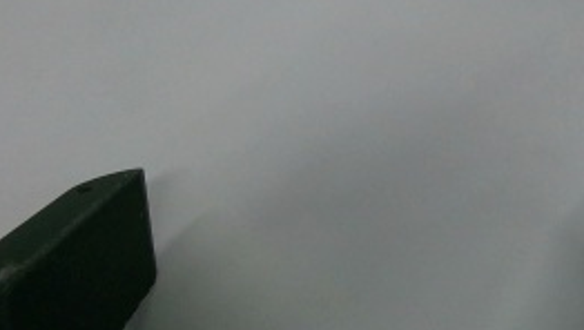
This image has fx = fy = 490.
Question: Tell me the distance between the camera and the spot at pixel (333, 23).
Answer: 125 mm

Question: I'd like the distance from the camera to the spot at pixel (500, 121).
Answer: 108 mm

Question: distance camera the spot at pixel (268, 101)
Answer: 117 mm

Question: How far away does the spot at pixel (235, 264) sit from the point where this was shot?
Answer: 101 mm

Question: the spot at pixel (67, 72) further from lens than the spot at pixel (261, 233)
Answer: Yes

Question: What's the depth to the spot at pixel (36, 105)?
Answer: 123 mm

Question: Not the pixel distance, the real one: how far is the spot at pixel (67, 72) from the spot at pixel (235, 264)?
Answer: 67 mm

